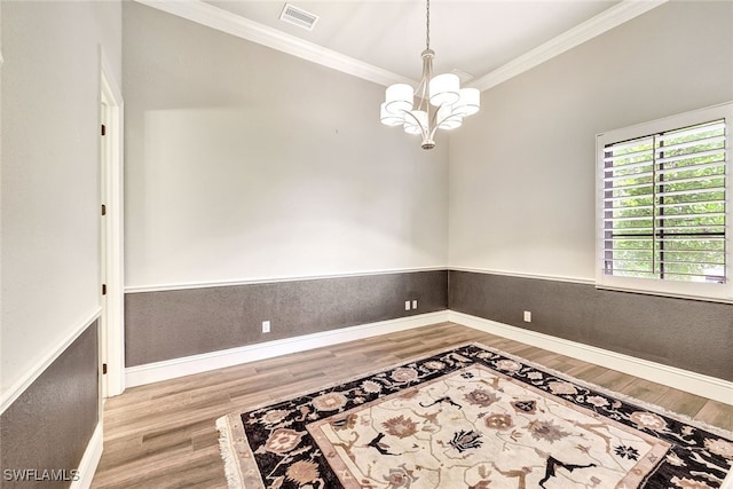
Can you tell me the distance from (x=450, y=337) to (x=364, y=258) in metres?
1.57

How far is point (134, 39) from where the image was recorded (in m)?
2.64

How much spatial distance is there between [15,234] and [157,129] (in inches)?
86.3

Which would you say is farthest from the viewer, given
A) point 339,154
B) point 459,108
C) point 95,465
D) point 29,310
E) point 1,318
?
point 339,154

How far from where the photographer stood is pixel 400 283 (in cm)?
428

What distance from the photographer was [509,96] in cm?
396

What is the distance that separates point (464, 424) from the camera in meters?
2.08

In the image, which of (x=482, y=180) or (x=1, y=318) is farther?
(x=482, y=180)

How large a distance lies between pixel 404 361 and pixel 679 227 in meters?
2.74

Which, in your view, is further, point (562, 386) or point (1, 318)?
point (562, 386)

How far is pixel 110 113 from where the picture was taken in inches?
96.3

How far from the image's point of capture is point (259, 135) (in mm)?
3199

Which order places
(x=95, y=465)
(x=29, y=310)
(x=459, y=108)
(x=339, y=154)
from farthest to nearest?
(x=339, y=154)
(x=459, y=108)
(x=95, y=465)
(x=29, y=310)

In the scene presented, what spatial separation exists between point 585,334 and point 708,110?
228cm

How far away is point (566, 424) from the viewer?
2.06 m

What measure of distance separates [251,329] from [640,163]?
13.8ft

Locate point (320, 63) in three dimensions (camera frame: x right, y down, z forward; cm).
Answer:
(-57, -221, 360)

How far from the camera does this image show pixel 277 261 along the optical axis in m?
3.34

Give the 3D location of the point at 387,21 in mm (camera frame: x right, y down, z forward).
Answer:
(221, -2331, 3080)

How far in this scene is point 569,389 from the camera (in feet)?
8.36

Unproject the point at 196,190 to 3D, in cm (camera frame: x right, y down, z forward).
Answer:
(-166, -53, 288)

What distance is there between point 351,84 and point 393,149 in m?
1.00
